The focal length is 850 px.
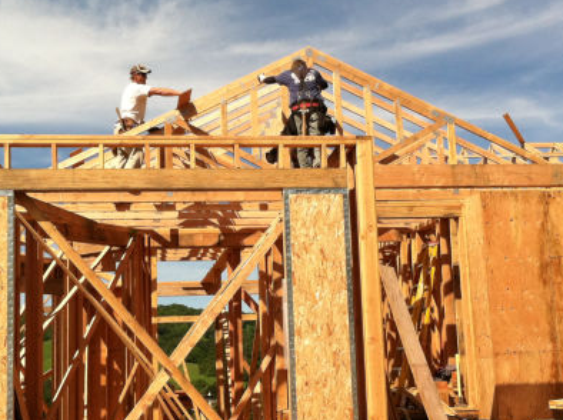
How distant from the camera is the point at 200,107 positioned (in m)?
14.2

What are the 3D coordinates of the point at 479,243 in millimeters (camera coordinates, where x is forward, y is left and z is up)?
(14158, -3290, -560)

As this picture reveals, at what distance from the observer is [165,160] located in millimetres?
11565

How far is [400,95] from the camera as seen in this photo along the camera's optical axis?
50.8ft

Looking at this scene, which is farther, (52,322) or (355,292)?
(52,322)

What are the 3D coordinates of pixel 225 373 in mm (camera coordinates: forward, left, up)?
(17370, 1160, -3361)

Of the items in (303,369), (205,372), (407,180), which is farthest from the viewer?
(205,372)

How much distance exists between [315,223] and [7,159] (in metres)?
3.38

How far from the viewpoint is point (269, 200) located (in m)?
10.5

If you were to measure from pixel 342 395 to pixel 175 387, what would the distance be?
2244 cm

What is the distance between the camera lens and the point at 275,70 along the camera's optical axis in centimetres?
1493

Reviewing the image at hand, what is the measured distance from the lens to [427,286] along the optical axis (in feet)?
55.8

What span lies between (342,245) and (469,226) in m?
5.71

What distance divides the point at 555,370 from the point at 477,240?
2.46 metres

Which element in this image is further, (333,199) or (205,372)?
(205,372)

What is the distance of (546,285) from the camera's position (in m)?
14.1

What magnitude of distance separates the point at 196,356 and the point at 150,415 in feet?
86.7

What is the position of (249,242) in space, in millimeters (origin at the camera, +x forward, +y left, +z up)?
(13737, 521, -521)

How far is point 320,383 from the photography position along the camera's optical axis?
29.8 feet

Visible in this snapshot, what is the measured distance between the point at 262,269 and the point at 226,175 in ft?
13.2

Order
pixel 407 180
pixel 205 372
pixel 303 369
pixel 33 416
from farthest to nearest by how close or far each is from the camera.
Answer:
pixel 205 372 > pixel 407 180 > pixel 33 416 > pixel 303 369

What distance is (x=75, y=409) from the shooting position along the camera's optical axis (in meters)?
12.9

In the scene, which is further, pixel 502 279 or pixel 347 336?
pixel 502 279
